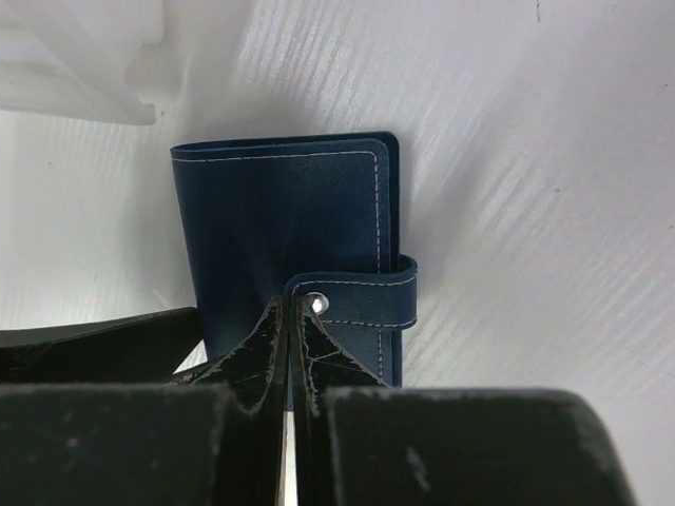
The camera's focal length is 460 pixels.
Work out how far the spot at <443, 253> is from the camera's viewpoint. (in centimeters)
It's roughly 16 cm from the lens.
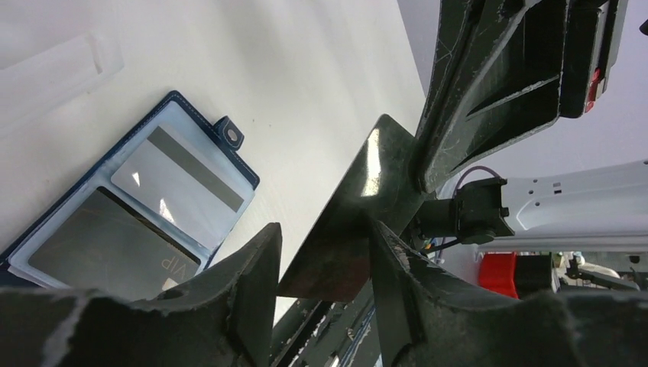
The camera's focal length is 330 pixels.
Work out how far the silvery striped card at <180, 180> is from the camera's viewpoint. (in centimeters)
It's roughly 23 cm from the lens.
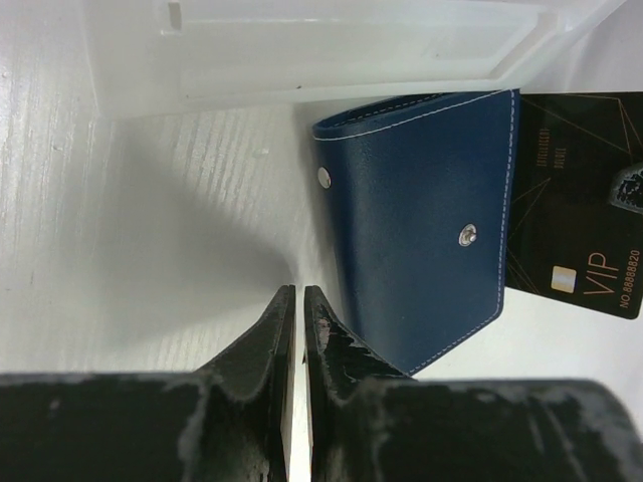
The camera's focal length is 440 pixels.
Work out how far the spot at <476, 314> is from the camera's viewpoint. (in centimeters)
It's roughly 18 cm from the lens.
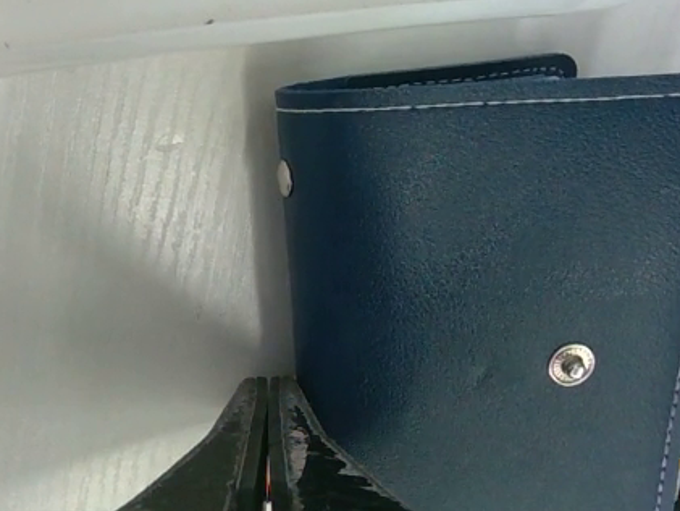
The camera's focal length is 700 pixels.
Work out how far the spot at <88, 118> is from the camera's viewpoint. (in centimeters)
It's roughly 12 cm from the lens.
